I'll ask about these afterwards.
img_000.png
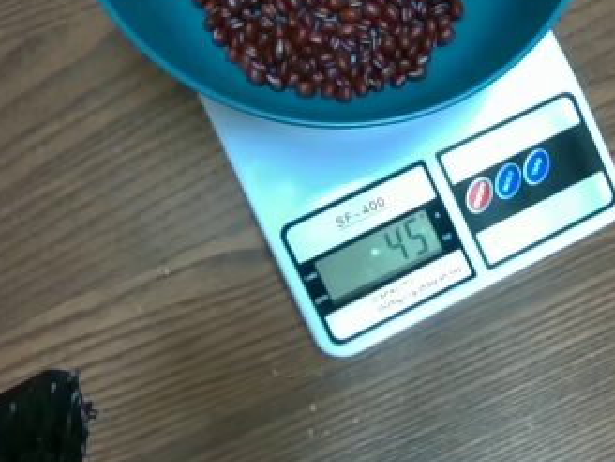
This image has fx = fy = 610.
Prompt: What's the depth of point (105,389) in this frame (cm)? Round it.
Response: approximately 28 cm

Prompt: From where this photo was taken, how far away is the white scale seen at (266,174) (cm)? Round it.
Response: approximately 26 cm

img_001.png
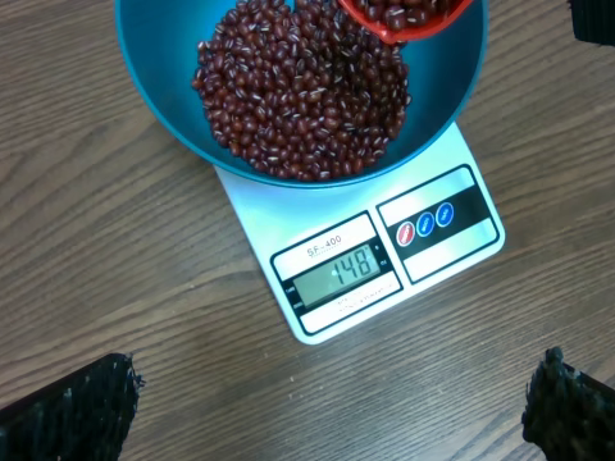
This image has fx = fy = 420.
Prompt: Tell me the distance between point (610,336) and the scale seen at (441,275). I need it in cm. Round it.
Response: approximately 13 cm

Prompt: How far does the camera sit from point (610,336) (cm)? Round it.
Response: approximately 27 cm

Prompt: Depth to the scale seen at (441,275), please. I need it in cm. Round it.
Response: approximately 26 cm

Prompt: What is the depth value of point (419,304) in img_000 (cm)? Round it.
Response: approximately 26 cm

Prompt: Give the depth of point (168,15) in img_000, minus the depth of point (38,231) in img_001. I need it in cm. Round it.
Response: -5 cm

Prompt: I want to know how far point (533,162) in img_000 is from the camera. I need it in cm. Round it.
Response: approximately 26 cm

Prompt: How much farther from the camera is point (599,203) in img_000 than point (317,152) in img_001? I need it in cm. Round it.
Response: 3 cm

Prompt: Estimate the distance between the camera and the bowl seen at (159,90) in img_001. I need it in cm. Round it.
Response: approximately 20 cm

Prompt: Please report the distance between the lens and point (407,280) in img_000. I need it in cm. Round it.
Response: approximately 26 cm

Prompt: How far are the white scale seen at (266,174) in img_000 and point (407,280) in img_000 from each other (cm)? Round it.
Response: approximately 7 cm

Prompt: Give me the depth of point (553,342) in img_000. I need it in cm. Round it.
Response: approximately 27 cm

